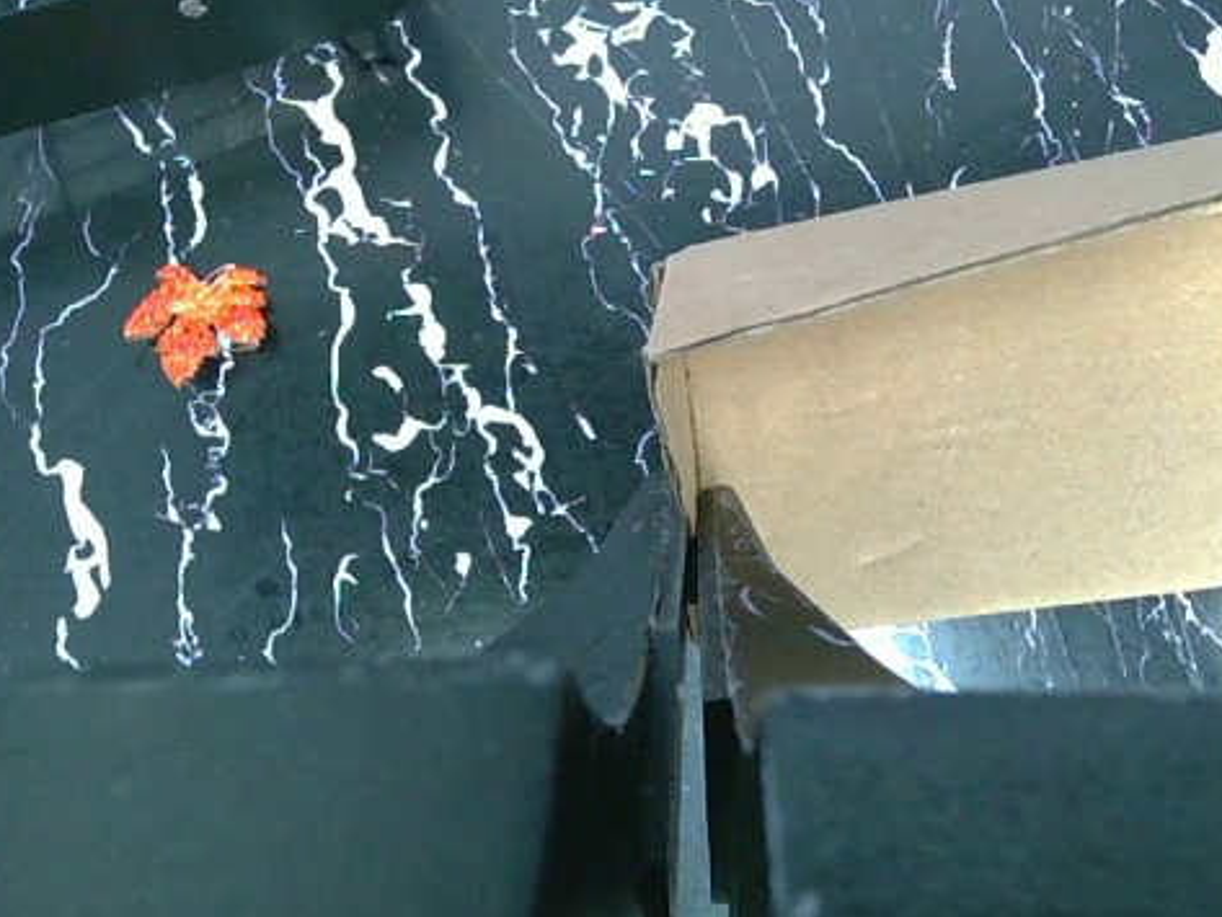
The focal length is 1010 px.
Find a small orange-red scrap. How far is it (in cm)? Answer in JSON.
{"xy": [197, 316], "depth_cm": 33.6}
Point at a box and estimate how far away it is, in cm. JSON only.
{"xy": [1218, 360], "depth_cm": 15.3}
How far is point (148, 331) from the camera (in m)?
0.333
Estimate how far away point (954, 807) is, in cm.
3.5
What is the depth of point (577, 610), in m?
0.094
